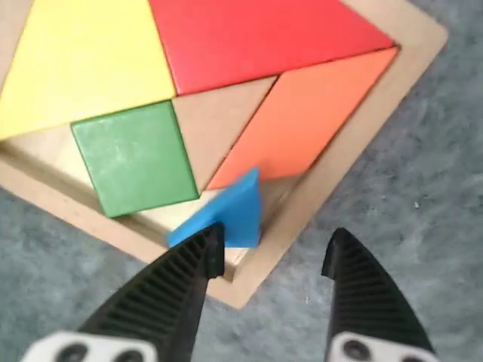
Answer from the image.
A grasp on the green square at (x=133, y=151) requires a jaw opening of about 4 centimeters.
